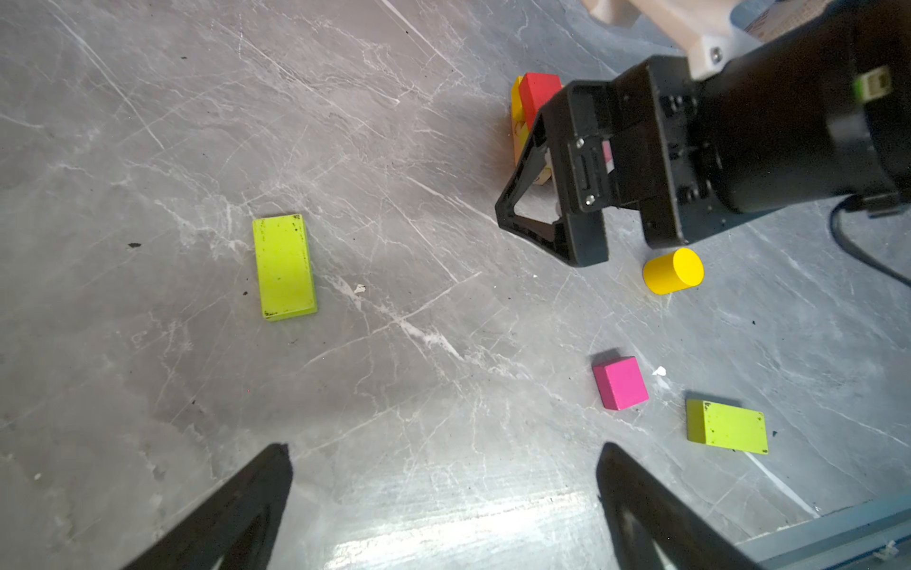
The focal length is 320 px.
* **the pink block at (618, 376)_width (metres):** 0.034
* **the lime-green block at (280, 234) max extent (metres):** 0.062
* **closer to camera (the yellow cylinder vs the lime-green block at (280, 234)):** lime-green block
* **the pink block at (618, 376) distance from the lime-green block at (280, 234) (metres):** 0.254
